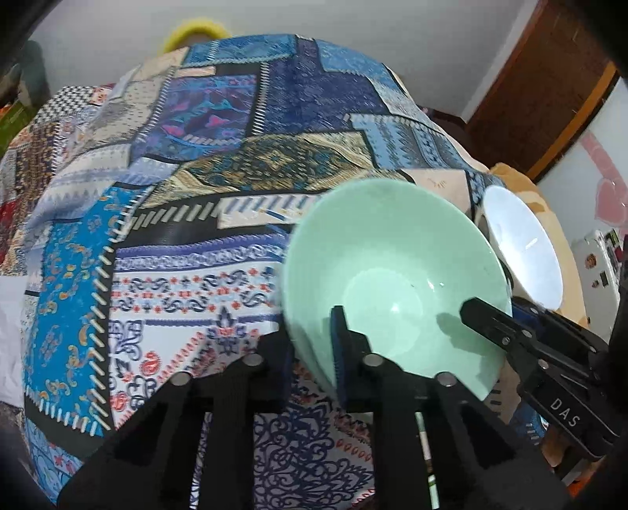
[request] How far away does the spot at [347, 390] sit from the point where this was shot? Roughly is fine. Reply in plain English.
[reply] The camera's distance to the spot at [347, 390] comes out to 7 cm.
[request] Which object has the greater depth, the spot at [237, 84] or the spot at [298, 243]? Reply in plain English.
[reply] Measured from the camera, the farther of the spot at [237, 84] and the spot at [298, 243] is the spot at [237, 84].
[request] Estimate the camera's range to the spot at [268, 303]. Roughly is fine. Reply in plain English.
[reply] From where the picture was taken, the spot at [268, 303] is about 14 cm away.
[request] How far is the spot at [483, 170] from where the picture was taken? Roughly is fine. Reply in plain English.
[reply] Seen from the camera, the spot at [483, 170] lies at a depth of 31 cm.
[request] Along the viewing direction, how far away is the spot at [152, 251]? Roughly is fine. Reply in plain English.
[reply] The spot at [152, 251] sits 14 cm from the camera.
